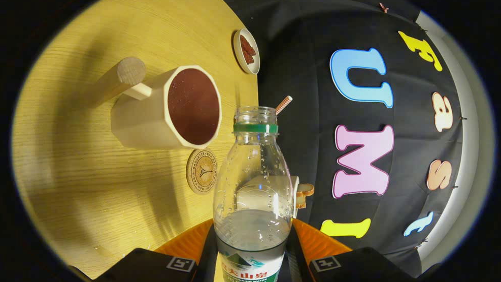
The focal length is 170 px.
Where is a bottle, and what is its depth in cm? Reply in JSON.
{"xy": [253, 190], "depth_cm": 9.9}
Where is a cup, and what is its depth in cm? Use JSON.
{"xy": [165, 118], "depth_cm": 9.8}
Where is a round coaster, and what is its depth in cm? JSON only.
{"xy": [201, 162], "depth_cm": 28.5}
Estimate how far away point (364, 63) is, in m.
0.518
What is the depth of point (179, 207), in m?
0.224
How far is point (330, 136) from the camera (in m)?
0.627
